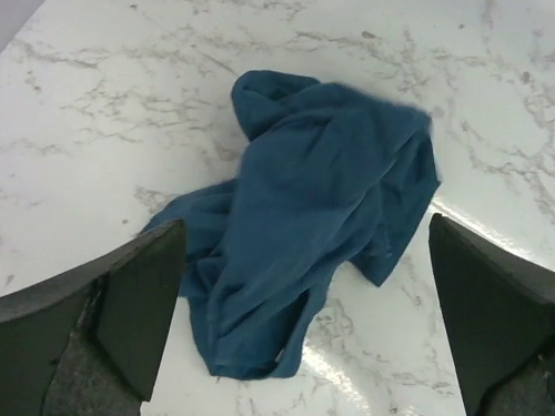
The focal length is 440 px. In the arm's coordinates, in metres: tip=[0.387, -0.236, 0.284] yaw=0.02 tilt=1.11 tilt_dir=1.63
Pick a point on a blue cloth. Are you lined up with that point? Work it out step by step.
Blue cloth: at (334, 185)
Spot straight below the gripper: (329, 254)
Offset right in the picture ≈ 0.005 m
Offset up in the picture ≈ 0.049 m
Picture right, in the arm's axes = (cos(yaw), sin(yaw)) = (cos(0.02), sin(0.02)) = (1.000, 0.020)
Picture up, in the arm's axes = (-sin(yaw), cos(yaw)) = (-0.020, 1.000)
Move = offset right × picture right + offset up × picture up = 0.005 × (1.000, 0.020) + 0.049 × (-0.020, 1.000) = (0.004, 0.049) m
New position = tip + move = (0.387, -0.236) + (0.004, 0.049) = (0.391, -0.187) m
Length of the move = √(0.004² + 0.049²) = 0.049 m
Lined up (within 0.02 m)? 0.049 ≥ 0.02, so no
